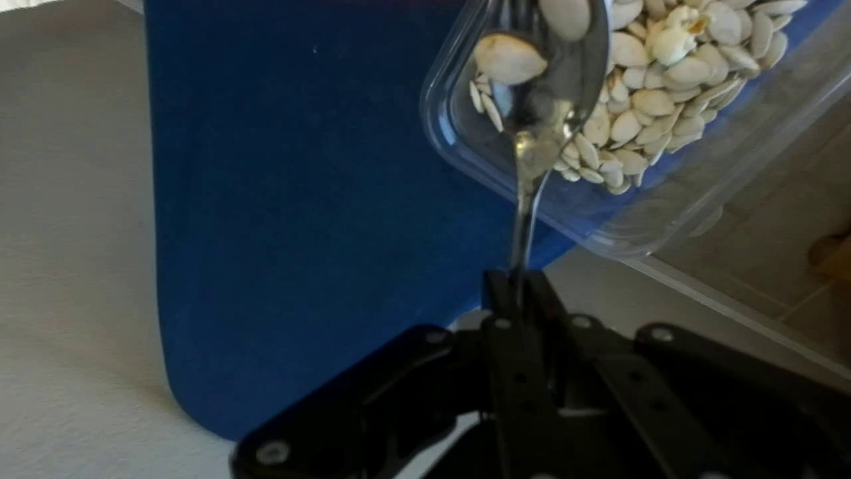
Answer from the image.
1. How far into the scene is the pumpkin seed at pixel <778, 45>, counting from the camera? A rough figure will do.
Roughly 21 centimeters
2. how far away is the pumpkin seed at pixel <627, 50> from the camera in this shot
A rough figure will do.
Roughly 22 centimeters
